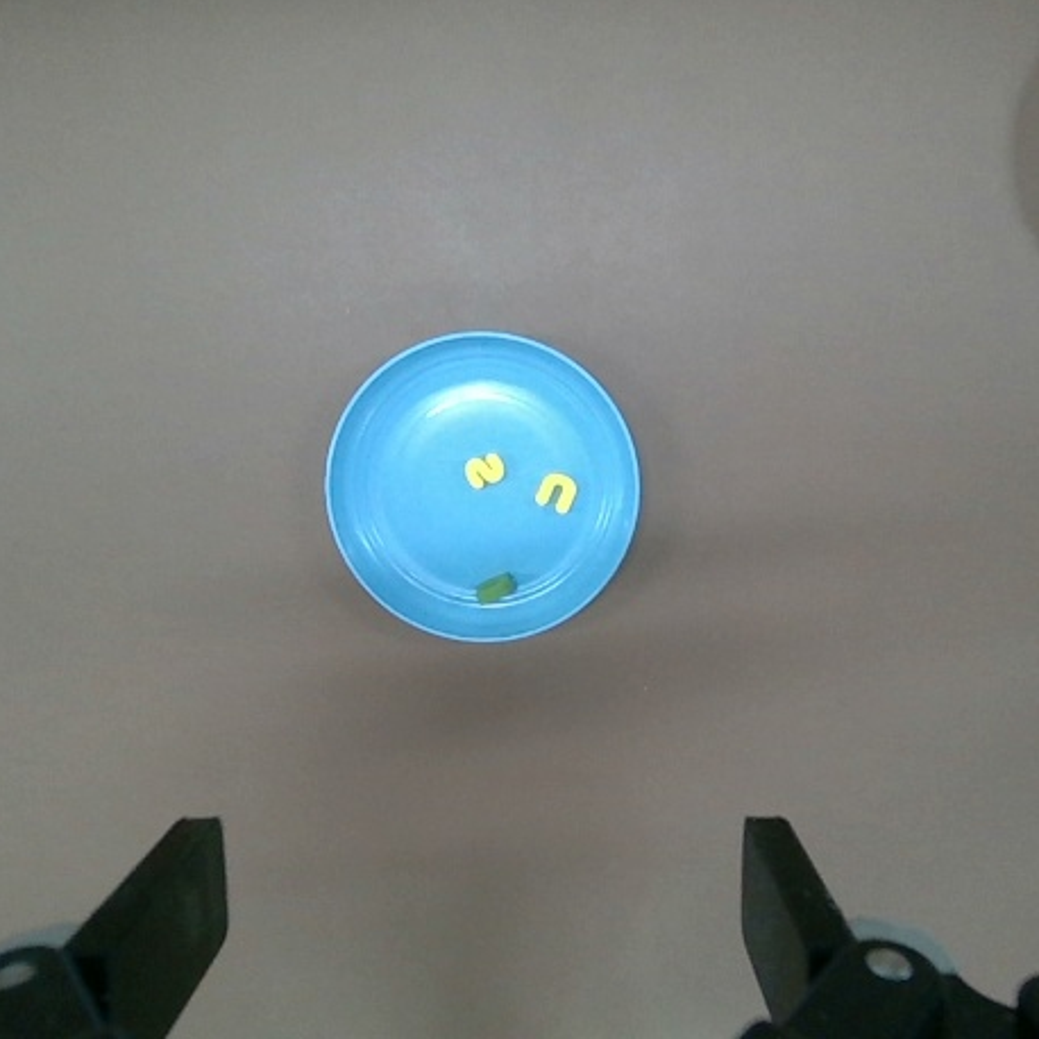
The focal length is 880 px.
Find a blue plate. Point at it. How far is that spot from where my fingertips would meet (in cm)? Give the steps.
Where the fingertips would meet: pixel (487, 836), depth ≈ 16.4 cm
Blue plate: pixel (436, 518), depth ≈ 57.3 cm
Ahead = object depth - fingertip depth = 57.3 - 16.4 = 40.9 cm
Right of the fingertips ≈ -5.8 cm
Down from the fingertips ≈ -5.3 cm
Total distance = √(ahead² + right² + down²) = √(40.9² + (-5.8)² + (-5.3)²) = 41.6 cm
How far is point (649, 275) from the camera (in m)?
0.559
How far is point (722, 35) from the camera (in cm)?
53.7
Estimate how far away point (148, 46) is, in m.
0.531
